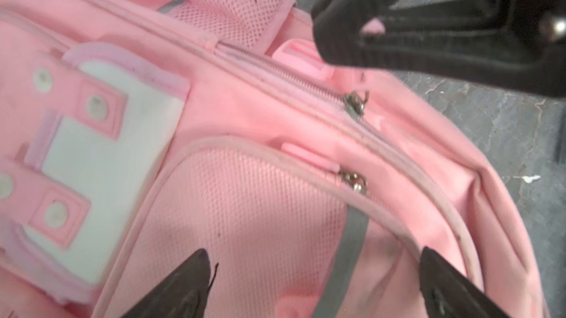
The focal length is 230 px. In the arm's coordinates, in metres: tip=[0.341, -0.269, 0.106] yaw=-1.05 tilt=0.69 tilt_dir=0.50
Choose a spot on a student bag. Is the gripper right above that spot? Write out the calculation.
Student bag: pixel (238, 116)
Spot straight below the gripper: (314, 254)
Gap right in the picture ≈ -0.040 m
Gap up in the picture ≈ 0.062 m
Picture right, in the arm's axes = (cos(yaw), sin(yaw)) = (cos(-1.05), sin(-1.05)) = (0.498, -0.867)
Picture up, in the arm's axes = (-sin(yaw), cos(yaw)) = (0.867, 0.498)
Move = gap right × picture right + gap up × picture up = -0.040 × (0.498, -0.867) + 0.062 × (0.867, 0.498) = (0.034, 0.066) m
New position = tip + move = (0.341, -0.269) + (0.034, 0.066) = (0.375, -0.203) m
Length of the move = √(0.034² + 0.066²) = 0.074 m
Lined up (within 0.02 m)? 0.074 ≥ 0.02, so no
